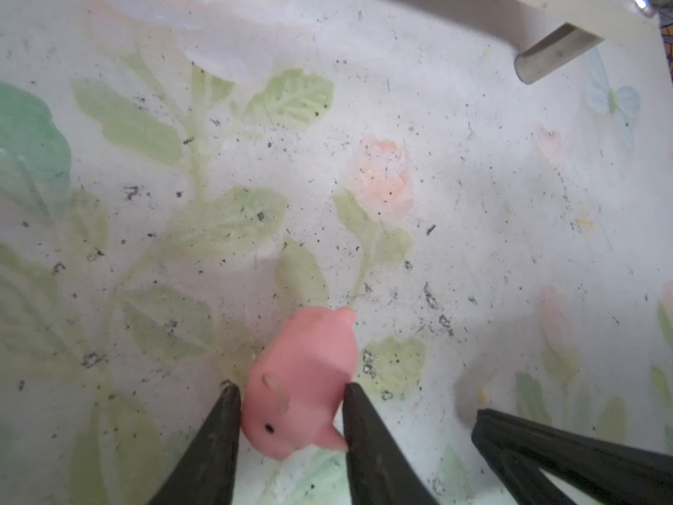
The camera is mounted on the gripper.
end effector lateral offset to the pink pig at 302,371 - Right 0.3 centimeters.
Wrist camera up/down from the tool axis toward the pink pig at 302,371 - Up.
the pink pig at 302,371 depth - 9.0 centimeters.
